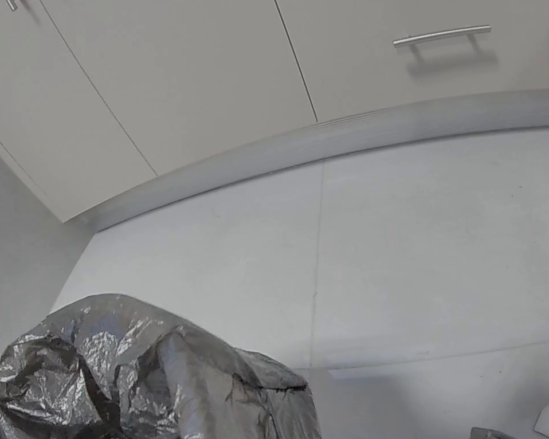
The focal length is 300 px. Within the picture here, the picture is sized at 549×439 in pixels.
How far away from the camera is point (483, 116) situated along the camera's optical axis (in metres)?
0.502

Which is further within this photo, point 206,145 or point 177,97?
point 206,145

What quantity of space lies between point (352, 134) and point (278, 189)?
190 mm

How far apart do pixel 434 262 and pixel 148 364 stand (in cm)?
36.8

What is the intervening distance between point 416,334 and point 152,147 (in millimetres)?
610

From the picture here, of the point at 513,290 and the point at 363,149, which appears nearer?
the point at 513,290

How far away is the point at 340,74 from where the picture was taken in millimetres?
479

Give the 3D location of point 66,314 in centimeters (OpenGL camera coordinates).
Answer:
(-12.8, -5.0, -15.6)

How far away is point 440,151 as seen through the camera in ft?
1.745

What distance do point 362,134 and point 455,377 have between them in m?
0.488

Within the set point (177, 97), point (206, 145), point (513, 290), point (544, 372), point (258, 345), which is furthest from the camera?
point (206, 145)

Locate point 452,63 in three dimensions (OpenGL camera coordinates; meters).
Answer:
(0.275, 0.269, -0.419)

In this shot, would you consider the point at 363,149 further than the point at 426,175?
Yes

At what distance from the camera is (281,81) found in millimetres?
504

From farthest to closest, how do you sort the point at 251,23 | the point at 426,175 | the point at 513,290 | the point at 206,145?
the point at 206,145, the point at 426,175, the point at 251,23, the point at 513,290

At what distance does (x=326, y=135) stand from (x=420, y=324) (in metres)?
0.430

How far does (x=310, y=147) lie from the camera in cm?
63.7

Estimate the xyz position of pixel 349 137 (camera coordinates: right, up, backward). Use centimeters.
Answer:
(15.1, 17.3, -60.5)

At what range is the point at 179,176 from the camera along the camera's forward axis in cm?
73.7

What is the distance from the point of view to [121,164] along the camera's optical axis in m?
0.670

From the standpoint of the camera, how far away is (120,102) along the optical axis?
56.6cm

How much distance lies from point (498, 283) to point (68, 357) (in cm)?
42.8

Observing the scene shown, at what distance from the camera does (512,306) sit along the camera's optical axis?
0.267 meters
